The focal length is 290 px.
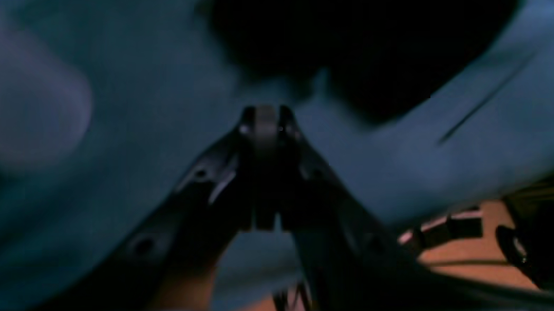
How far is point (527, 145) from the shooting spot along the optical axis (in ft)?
0.90

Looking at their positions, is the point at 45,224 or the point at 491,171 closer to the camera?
the point at 45,224

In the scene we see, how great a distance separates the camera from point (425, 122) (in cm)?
26.7

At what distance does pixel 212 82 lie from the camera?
0.25 m

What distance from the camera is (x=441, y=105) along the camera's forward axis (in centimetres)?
27.3

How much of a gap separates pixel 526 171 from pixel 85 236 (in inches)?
14.91

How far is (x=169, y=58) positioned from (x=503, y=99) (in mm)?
317

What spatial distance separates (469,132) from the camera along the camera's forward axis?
27.0 cm

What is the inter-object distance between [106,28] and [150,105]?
0.281 ft

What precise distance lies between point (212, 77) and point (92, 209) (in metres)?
0.14

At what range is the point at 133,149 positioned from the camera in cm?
22.9

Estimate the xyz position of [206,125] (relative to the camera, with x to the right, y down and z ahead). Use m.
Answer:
(-0.060, -0.025, 0.241)

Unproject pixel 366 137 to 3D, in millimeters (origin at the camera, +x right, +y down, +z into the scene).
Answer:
(79, -16, 257)

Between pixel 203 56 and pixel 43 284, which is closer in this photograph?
pixel 43 284

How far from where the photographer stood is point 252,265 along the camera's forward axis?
0.22 m

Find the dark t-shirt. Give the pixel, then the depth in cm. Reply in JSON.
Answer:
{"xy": [372, 31], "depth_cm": 28.2}

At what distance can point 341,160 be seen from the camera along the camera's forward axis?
24.8cm
